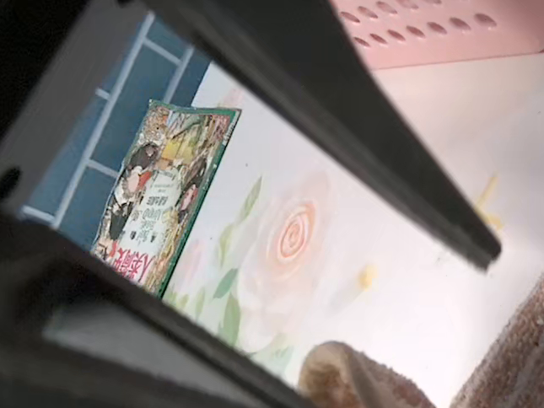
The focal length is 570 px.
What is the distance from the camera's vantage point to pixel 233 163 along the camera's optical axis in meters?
0.444

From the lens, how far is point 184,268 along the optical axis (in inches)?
17.60

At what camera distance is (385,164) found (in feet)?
0.266

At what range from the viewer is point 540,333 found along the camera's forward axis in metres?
0.146

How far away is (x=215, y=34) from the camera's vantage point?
7.9 centimetres

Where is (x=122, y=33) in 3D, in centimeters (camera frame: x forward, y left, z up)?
(11.5, 2.2, 2.5)

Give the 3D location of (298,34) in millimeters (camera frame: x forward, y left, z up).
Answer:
(77, -4, 19)

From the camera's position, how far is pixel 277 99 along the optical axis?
0.281ft

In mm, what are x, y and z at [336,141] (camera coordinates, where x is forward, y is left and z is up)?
(83, -9, 8)

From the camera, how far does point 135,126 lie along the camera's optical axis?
2.221 ft

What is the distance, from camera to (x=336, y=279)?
0.266 meters

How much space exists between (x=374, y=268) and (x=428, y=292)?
4.0cm

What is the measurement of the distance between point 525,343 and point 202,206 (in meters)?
0.338

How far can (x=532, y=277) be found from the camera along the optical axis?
16.3 cm
